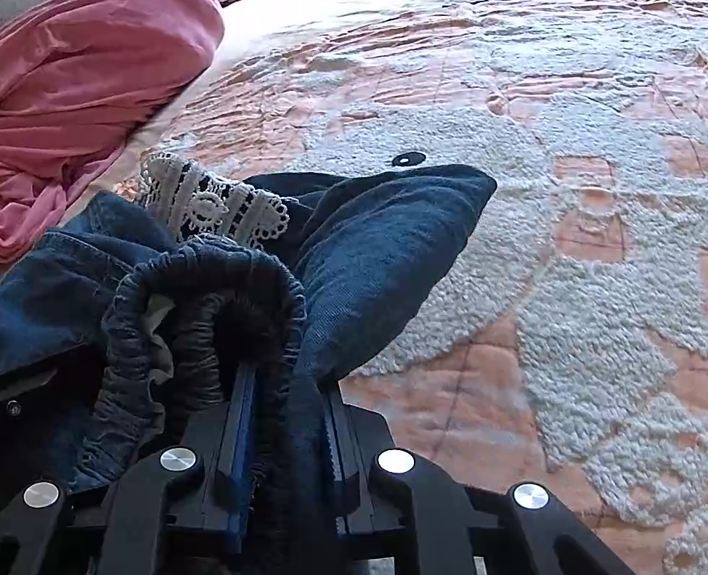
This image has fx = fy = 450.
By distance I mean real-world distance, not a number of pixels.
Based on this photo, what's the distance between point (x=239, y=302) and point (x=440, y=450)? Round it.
~12 cm
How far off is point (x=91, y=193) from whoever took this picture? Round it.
~59 cm
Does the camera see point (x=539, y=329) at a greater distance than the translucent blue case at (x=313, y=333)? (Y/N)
I can't find the translucent blue case in this picture.
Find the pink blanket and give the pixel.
(x=13, y=106)
